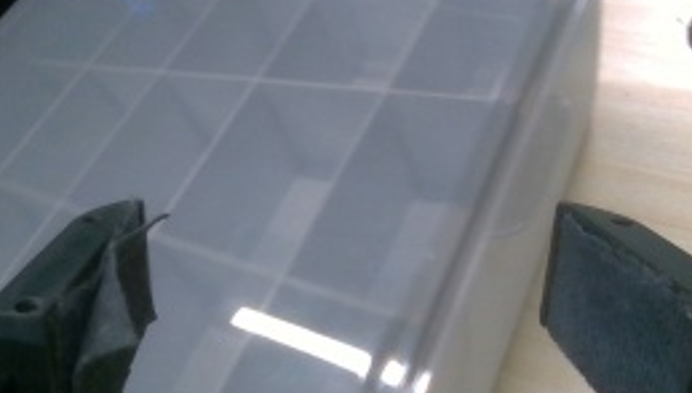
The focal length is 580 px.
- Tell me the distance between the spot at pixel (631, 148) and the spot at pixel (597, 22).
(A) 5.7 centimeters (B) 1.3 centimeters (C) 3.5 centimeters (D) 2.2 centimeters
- (A)
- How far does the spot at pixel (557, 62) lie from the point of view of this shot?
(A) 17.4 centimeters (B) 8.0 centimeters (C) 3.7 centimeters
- (A)
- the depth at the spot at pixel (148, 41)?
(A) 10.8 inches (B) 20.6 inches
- (A)
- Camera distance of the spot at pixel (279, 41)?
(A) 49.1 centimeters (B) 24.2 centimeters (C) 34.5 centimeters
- (B)
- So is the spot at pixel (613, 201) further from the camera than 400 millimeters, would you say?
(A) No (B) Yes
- (A)
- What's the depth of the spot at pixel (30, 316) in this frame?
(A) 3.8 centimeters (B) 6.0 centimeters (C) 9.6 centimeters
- (B)
